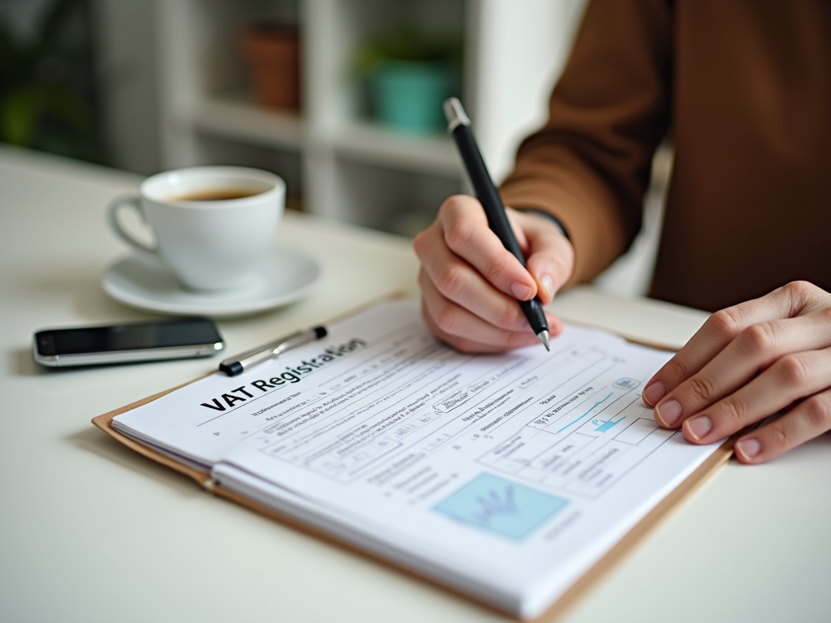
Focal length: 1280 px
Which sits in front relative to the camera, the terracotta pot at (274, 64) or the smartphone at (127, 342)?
The smartphone is closer to the camera.
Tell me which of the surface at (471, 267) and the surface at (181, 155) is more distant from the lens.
The surface at (181, 155) lies farther out.
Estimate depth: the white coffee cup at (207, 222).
The white coffee cup at (207, 222) sits about 800mm away.
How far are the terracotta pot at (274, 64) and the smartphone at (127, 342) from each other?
Straight line: 1113mm.
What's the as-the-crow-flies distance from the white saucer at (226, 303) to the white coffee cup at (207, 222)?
Best guess: 56mm.
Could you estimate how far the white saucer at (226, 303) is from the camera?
Close to 823mm.
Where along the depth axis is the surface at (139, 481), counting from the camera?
Roughly 645mm from the viewpoint.
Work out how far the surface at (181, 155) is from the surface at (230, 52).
They're about 182mm apart.
